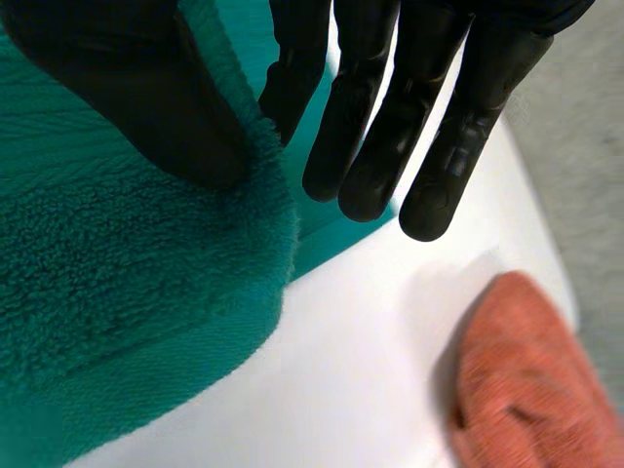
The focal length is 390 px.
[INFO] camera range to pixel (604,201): 53.1 centimetres
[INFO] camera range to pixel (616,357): 58.7 centimetres
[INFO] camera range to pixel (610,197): 52.5 centimetres
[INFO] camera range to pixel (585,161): 53.0 centimetres
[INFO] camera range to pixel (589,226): 55.3 centimetres
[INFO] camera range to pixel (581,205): 55.1 centimetres
